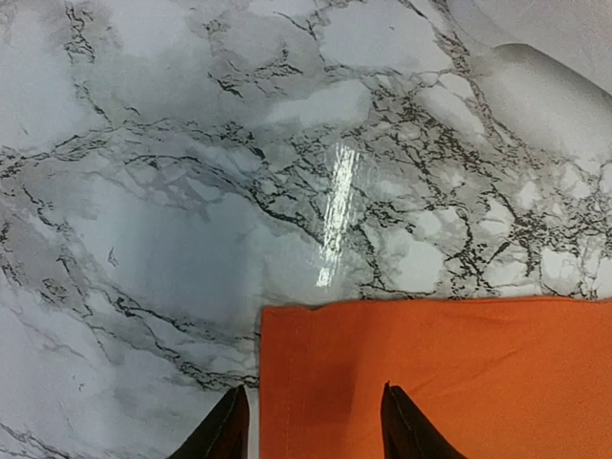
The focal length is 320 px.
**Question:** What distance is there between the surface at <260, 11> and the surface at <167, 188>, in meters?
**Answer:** 0.081

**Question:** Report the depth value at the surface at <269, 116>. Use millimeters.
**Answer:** 113

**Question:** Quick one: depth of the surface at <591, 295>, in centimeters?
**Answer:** 14.1

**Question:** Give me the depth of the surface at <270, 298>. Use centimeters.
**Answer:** 11.8

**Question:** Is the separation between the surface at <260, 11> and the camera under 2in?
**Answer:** No.

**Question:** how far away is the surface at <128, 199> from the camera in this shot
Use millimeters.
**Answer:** 109

